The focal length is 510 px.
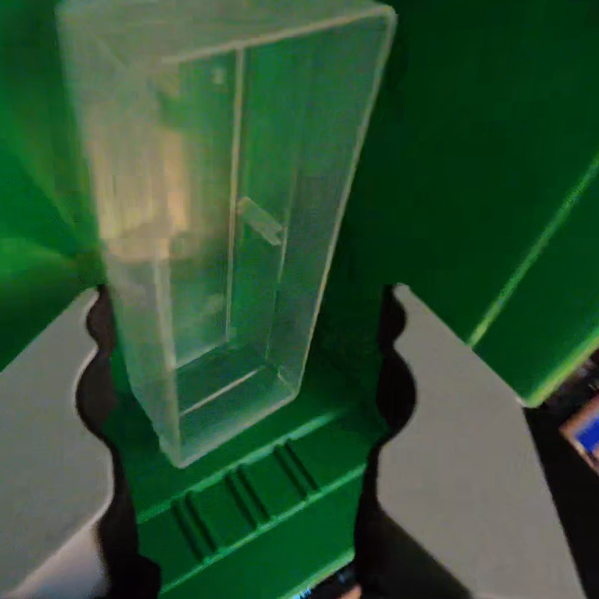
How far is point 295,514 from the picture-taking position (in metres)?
0.19

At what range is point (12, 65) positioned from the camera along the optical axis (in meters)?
0.10

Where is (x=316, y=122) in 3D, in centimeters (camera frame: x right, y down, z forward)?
(0.3, -4.2, 12.6)

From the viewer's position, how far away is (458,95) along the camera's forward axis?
141 mm

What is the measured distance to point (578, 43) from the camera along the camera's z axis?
11.7 cm

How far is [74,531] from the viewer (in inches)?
2.47

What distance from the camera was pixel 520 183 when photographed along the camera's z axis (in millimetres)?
138

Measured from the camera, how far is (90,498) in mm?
68

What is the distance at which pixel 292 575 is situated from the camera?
0.593ft

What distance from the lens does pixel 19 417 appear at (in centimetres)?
8.0
